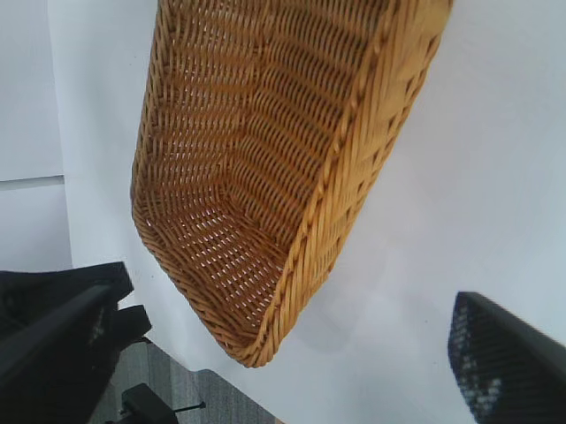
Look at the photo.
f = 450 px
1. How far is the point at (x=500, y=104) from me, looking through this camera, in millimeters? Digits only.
234
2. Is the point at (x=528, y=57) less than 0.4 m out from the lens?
yep
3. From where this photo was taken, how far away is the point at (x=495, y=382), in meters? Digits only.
0.100
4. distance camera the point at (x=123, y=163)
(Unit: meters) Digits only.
0.559
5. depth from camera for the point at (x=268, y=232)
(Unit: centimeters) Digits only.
36.9
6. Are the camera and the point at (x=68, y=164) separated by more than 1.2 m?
nope
